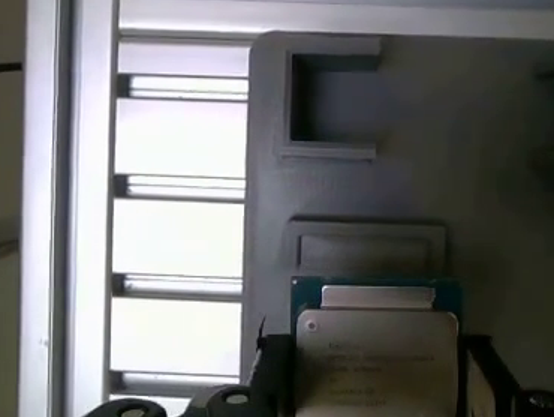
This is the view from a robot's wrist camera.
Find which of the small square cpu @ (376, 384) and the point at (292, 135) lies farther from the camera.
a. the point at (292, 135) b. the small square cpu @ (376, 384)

a

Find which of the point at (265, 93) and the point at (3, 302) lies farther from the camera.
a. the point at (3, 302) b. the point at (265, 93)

a

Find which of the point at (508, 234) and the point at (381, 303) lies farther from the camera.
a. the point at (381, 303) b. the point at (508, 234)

b

